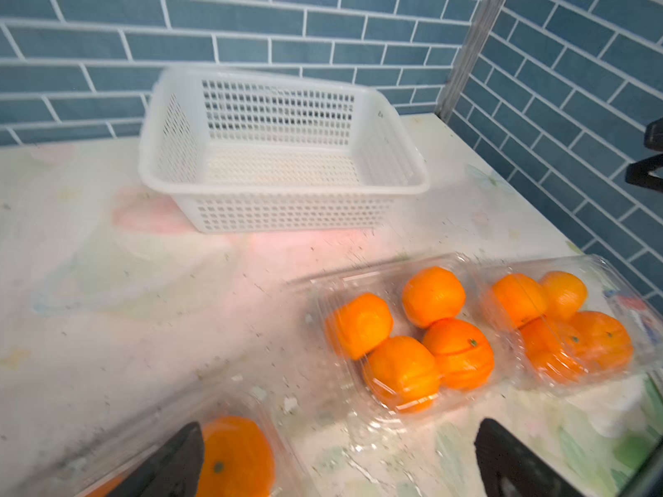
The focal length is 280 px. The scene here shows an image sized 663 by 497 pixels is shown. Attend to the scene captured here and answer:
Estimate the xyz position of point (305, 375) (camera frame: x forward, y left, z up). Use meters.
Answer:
(0.300, 0.028, -0.132)

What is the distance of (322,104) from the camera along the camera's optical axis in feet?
1.64

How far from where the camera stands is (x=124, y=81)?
466mm

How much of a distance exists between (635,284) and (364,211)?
0.55m

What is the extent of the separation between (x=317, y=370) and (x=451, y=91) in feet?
2.49

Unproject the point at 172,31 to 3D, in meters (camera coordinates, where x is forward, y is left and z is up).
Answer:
(0.451, 0.241, 0.307)

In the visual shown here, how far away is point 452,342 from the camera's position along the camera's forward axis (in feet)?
0.94

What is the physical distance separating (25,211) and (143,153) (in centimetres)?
20.0

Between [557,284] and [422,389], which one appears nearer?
[422,389]

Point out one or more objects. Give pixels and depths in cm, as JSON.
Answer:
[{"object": "orange", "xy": [238, 456], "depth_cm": 19.8}]

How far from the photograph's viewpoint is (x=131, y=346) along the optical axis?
0.29 m

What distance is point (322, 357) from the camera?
31.5 cm

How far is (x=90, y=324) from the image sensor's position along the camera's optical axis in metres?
0.30

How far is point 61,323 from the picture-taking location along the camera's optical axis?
0.966ft

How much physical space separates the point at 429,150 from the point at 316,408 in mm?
557

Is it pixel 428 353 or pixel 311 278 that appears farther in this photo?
pixel 311 278

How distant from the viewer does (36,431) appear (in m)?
0.24

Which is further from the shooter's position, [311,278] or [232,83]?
[232,83]
